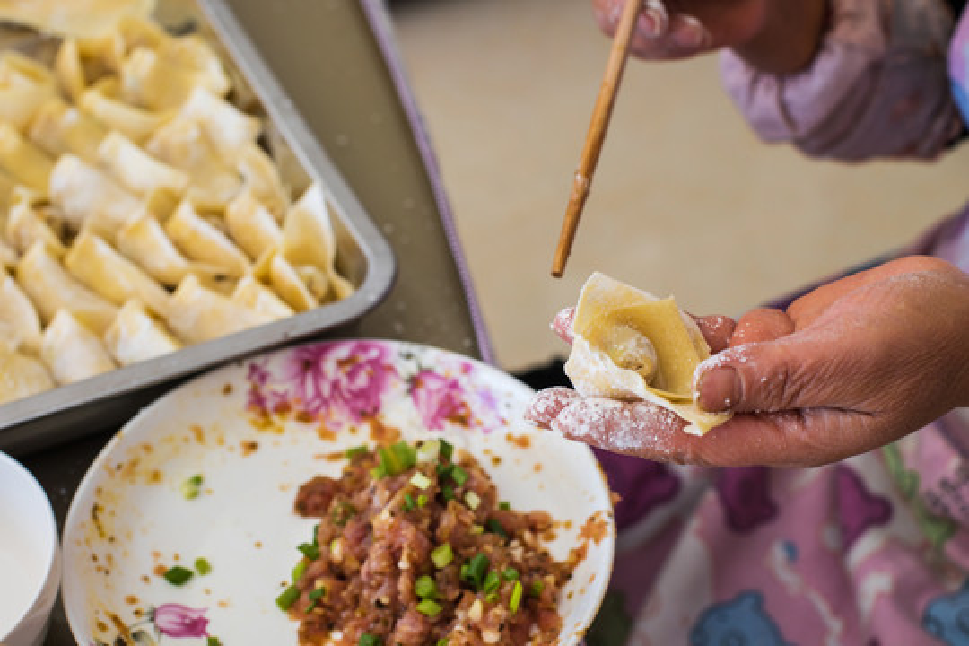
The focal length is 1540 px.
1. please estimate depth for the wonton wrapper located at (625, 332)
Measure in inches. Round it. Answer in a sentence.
Measured from the camera, the wonton wrapper located at (625, 332) is 23 inches away.
